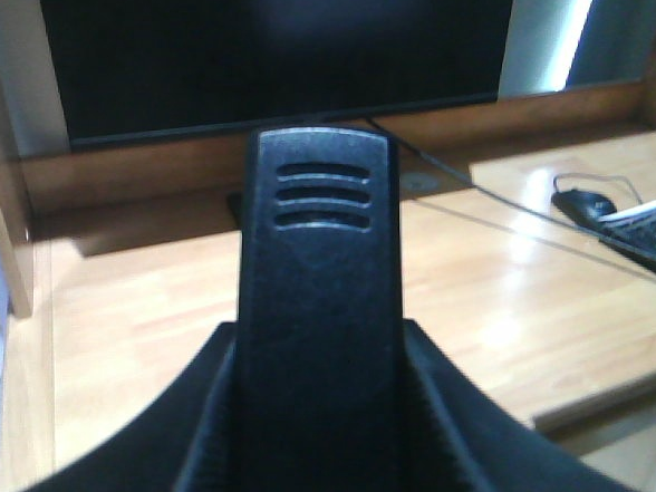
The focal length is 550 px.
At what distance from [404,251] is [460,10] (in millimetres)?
303

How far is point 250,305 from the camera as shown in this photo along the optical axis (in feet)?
0.32

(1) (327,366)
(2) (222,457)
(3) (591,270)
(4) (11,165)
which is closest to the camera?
(2) (222,457)

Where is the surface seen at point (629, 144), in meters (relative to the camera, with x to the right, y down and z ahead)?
(0.558, -0.189, 1.039)

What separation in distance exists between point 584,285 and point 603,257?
79 mm

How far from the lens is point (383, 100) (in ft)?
2.24

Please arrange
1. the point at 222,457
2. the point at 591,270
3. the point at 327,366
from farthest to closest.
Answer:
the point at 591,270
the point at 327,366
the point at 222,457

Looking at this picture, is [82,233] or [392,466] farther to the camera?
[82,233]

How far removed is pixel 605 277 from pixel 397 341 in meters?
0.68

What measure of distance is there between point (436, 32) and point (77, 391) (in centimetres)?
55.3

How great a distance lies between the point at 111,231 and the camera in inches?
28.42

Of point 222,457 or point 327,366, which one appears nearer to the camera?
point 222,457

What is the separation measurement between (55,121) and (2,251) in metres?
0.26

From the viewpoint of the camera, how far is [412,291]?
0.64 metres

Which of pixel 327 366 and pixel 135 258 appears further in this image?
pixel 135 258

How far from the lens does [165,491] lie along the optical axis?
0.06 metres

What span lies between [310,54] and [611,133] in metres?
0.73

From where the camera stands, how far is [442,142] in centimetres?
97.3

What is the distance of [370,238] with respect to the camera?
0.340ft

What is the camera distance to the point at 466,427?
7.9cm

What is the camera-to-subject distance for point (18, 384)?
20.09 inches

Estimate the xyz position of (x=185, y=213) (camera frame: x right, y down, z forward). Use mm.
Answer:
(-200, -45, 768)

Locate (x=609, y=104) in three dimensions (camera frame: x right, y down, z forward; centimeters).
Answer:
(55.1, -27.9, 109.5)
